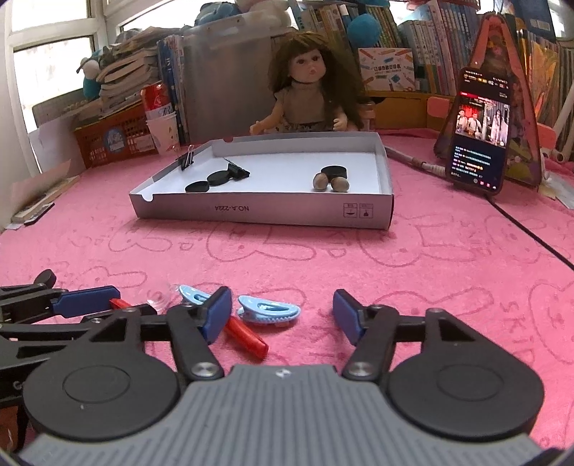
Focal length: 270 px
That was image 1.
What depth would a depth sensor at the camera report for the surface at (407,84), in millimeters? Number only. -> 462
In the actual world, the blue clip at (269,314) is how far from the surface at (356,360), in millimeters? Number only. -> 103
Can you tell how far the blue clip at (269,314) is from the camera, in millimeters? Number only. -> 158
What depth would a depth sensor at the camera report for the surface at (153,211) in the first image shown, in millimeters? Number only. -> 297
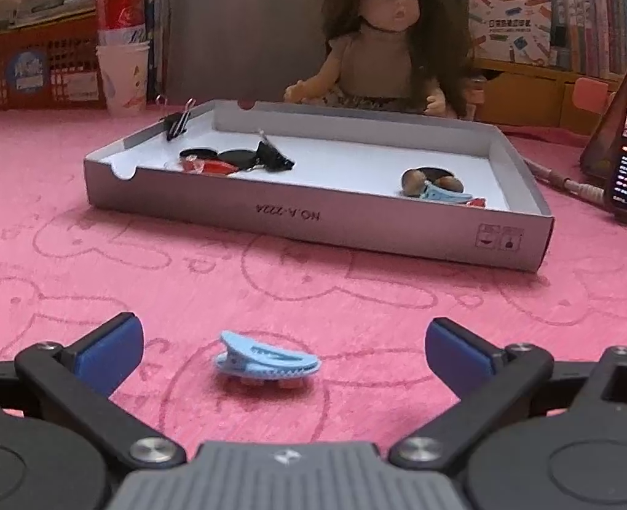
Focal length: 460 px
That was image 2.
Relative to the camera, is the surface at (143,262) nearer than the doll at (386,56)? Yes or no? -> Yes.
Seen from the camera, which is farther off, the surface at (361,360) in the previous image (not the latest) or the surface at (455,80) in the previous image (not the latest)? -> surface at (455,80) in the previous image (not the latest)
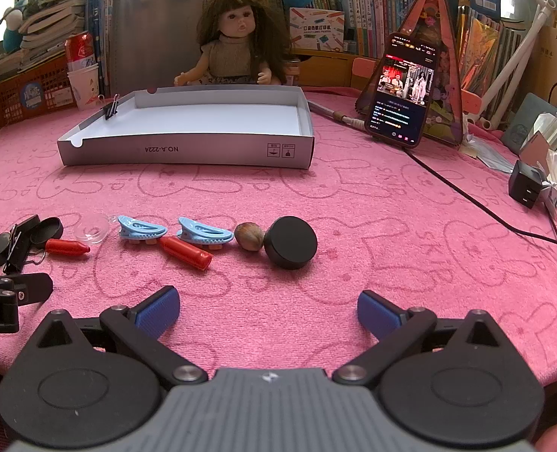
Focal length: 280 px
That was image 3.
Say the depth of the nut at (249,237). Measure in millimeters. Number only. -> 182
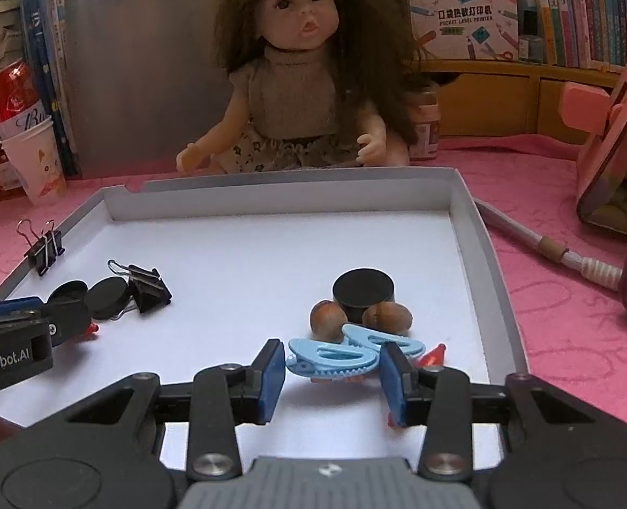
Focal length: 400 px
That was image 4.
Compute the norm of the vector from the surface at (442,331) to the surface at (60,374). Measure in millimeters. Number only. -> 215
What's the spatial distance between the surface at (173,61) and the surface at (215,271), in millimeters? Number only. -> 290
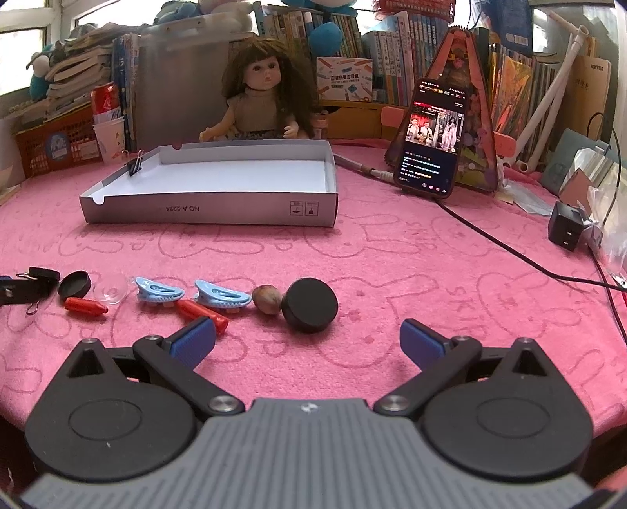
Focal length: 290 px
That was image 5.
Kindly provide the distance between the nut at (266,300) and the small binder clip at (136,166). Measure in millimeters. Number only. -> 350
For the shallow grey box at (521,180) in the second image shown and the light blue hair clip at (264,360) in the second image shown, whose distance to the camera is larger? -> shallow grey box
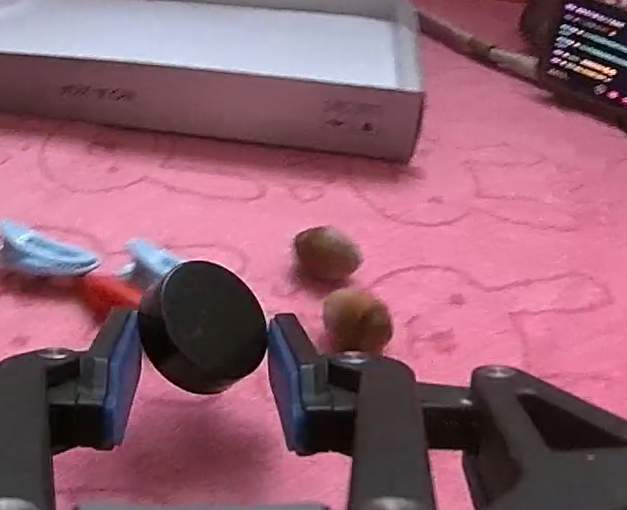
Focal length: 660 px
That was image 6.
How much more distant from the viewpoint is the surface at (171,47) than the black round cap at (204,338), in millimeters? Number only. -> 266
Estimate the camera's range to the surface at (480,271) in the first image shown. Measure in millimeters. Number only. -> 170
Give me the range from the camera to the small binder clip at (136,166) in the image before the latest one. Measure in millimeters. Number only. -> 377
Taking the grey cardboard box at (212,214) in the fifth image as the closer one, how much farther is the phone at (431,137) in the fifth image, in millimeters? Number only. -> 69
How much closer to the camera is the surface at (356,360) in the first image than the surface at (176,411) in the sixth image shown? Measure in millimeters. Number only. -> 121
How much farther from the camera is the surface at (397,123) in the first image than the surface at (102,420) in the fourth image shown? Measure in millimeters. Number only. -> 429
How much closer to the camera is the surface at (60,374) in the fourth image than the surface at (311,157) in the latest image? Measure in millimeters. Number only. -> 113
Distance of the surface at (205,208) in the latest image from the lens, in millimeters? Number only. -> 264
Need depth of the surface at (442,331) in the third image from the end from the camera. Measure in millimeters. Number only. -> 193
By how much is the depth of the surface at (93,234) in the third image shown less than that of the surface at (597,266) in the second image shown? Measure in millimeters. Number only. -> 67
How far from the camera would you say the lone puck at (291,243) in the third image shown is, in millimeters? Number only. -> 176
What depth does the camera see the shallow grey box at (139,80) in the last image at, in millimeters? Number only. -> 292
